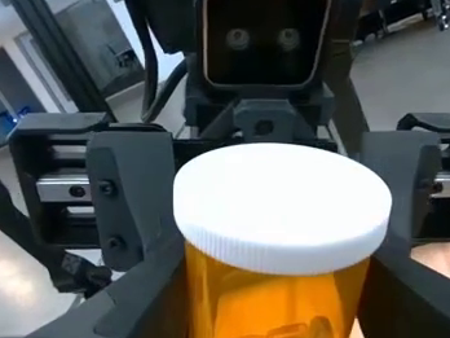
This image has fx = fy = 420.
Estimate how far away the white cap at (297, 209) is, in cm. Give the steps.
Real size: about 4.2 cm
Opposite edges: (173, 209), (389, 209)
Size in the image = 389 - 173 = 216 px
Distance from the camera = focal length * real size / size in the image = 420 * 4.2 / 216 = 8.2 cm
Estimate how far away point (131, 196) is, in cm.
13.2
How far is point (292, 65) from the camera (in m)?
0.161
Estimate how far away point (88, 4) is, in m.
5.114
